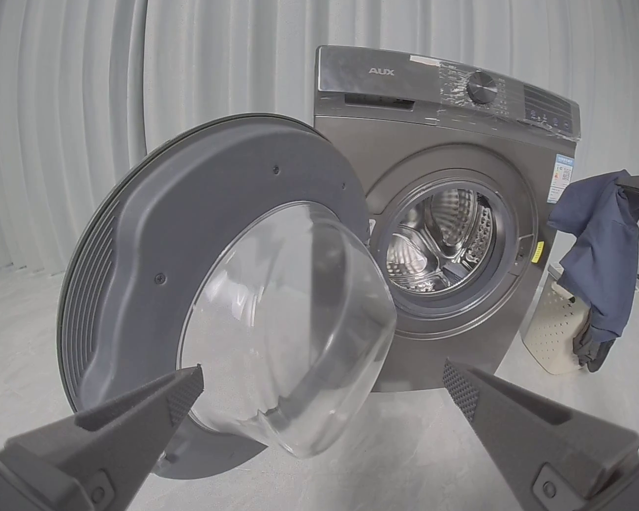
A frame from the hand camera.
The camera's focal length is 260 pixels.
Question: Please report the distance between the lens and pixel (x=238, y=373). A rough figure will do.
Answer: 20 cm

Question: Compared with pixel (x=455, y=24), is pixel (x=507, y=104) closer to the camera? True or false?
Answer: true

Question: How far back from the lens is pixel (x=266, y=234)? A rough figure will do.
Answer: 22 cm

Question: Which is more close to camera, pixel (x=384, y=33) or pixel (x=380, y=228)?
Answer: pixel (x=380, y=228)

Question: How far does the camera sit from pixel (x=410, y=55)? A rough figure will do.
Answer: 34 cm

Question: Determine the distance from pixel (x=410, y=55) to pixel (x=507, y=104). A rough figure will do.
Answer: 21 cm

